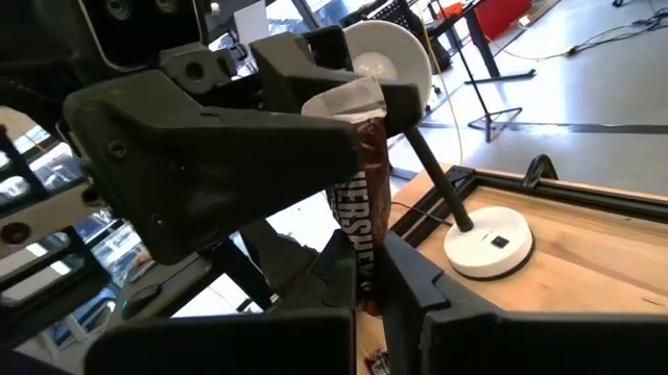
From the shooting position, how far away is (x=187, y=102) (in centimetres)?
10.3

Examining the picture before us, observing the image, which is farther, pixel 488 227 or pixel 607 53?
pixel 607 53

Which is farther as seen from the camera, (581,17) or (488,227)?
(581,17)

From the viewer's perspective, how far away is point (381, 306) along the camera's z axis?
89 mm

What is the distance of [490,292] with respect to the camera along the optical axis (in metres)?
0.458

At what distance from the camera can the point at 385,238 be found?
9.6 centimetres

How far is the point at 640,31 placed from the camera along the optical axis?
2.406 metres

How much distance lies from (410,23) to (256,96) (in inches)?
96.49

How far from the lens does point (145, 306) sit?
36.94 inches

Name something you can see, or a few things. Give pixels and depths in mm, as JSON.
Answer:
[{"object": "dark brown bar", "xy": [364, 198], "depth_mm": 87}]

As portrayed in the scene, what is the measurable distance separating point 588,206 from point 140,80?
1.828 feet

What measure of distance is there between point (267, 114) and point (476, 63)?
12.916 feet

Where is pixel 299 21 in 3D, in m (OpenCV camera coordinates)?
(-0.415, -1.690, 3.412)

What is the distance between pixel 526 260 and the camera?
1.523 feet

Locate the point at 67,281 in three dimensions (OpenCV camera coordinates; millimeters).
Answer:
(-96, 33, 118)

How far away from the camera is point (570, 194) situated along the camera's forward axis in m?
0.495

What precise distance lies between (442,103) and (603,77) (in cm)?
139.0

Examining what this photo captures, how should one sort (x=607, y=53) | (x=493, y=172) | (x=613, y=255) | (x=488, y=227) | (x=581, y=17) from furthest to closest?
(x=581, y=17)
(x=607, y=53)
(x=493, y=172)
(x=488, y=227)
(x=613, y=255)
